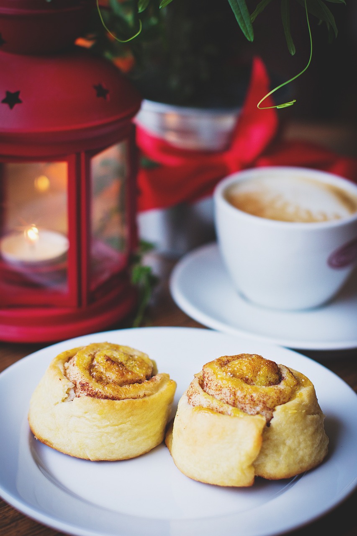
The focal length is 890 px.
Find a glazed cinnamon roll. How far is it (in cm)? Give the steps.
Pixel: (247, 423)
Edges: (166, 434), (322, 415)
Span in pixels = √((322 - 166)² + (434 - 415)²) = 157 px
True span ≈ 6.8 cm
Depth = focal length × true span / span in pixels = 890 × 6.8 / 157 = 38.5 cm
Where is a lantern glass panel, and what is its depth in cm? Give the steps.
Pixel: (109, 212)
Edges: (97, 288), (113, 145)
Span in pixels = √((113 - 97)² + (288 - 145)²) = 144 px
True span ≈ 8.5 cm
Depth = focal length × true span / span in pixels = 890 × 8.5 / 144 = 52.5 cm
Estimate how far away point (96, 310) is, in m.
0.511
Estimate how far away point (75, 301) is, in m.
0.499
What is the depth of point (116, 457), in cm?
40.2
